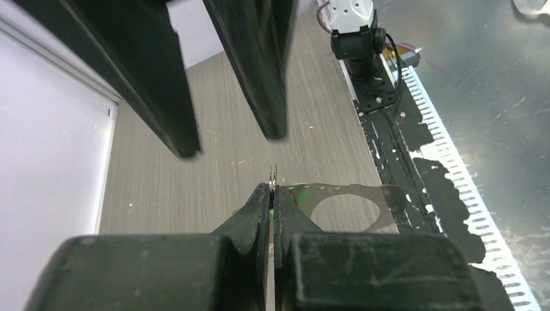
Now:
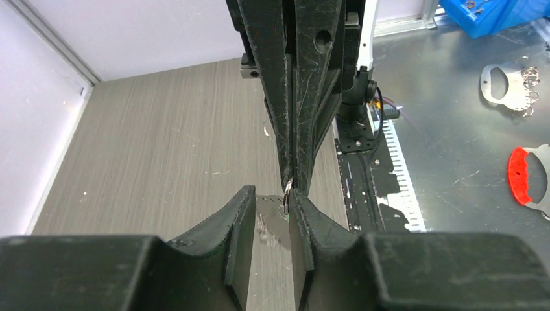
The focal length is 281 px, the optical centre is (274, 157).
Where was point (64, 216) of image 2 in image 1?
[118, 228]
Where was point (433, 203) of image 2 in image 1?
[474, 145]
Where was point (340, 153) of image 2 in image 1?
[361, 115]
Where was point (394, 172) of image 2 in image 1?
[423, 121]
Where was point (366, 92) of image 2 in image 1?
[375, 43]
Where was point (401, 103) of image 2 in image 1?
[420, 44]
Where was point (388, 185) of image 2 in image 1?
[419, 137]
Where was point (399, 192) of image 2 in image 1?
[433, 141]
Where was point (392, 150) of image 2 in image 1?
[417, 98]
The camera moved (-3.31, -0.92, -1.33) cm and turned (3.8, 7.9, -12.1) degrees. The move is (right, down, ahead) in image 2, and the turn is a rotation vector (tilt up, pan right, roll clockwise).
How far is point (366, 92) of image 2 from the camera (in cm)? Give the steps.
In image 1: (375, 43)
Lens distortion: small
Corrected for the turn = (375, 43) rotated by (-3.8, -7.9, 12.1) degrees = (350, 86)
Disparity in x = 350 - 366 = -16 px
Pixels from centre = 350 - 274 = 76 px
Depth = (focal length * move right - pixels from centre * move ahead) / disparity = (281 * (-3.31) - 76 * (-1.33)) / (-16) = (-930.11 - (-101.08)) / (-16) = -829.03 / (-16) = 51.8 cm
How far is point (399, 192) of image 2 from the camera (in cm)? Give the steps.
In image 1: (433, 141)
Lens distortion: small
Corrected for the turn = (433, 141) rotated by (-3.8, -7.9, 12.1) degrees = (384, 188)
Disparity in x = 384 - 399 = -15 px
Pixels from centre = 384 - 274 = 110 px
Depth = (focal length * move right - pixels from centre * move ahead) / disparity = (281 * (-3.31) - 110 * (-1.33)) / (-15) = (-930.11 - (-146.3)) / (-15) = -783.81 / (-15) = 52.3 cm
